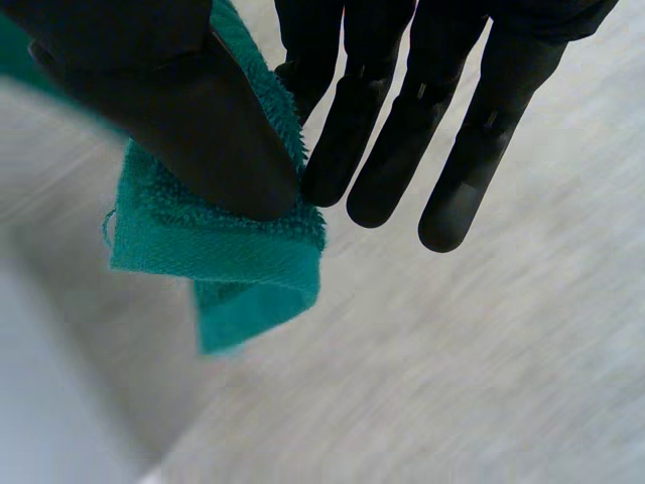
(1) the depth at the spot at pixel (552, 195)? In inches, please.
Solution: 18.2 in
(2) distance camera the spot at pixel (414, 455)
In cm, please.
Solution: 47.2 cm
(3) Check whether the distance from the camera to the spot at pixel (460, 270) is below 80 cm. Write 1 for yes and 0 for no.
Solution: 1
